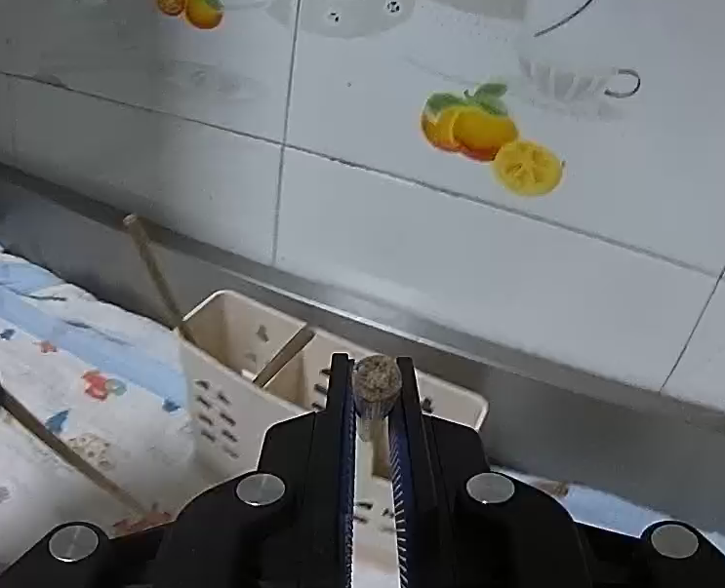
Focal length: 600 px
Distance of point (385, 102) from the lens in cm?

Roughly 38.9 cm.

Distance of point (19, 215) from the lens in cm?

Roughly 56.0 cm.

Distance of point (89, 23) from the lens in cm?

Roughly 43.9 cm.

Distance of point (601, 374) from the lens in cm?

Roughly 43.7 cm.

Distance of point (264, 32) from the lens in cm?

Roughly 39.1 cm.

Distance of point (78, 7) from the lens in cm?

Roughly 43.3 cm.

